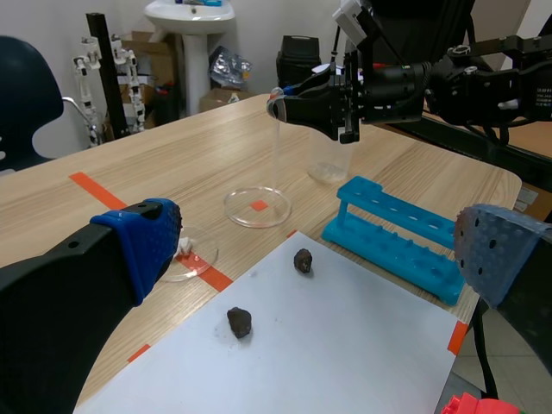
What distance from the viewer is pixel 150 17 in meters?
1.655

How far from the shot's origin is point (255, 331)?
31.4 centimetres

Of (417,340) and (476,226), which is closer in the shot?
(476,226)

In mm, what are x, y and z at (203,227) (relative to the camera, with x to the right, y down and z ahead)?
(-95, 18, 430)

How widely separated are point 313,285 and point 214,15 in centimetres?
177.7

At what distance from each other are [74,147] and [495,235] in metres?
1.965

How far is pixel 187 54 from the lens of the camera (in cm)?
182.4

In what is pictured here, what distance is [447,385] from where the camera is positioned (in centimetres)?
28.9

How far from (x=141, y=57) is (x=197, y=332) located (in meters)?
1.940

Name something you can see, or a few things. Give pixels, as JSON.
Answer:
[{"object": "clear glass vessel", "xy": [329, 159]}]

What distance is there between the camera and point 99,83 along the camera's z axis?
5.593ft

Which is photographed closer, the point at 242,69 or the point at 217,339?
the point at 217,339

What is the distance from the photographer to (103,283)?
0.081 meters

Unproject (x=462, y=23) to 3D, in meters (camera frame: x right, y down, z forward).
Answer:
(0.636, -0.657, 1.161)

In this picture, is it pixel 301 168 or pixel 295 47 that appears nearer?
pixel 301 168

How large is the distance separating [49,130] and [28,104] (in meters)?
0.707

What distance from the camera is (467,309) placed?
356 mm

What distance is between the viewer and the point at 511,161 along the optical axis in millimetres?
765
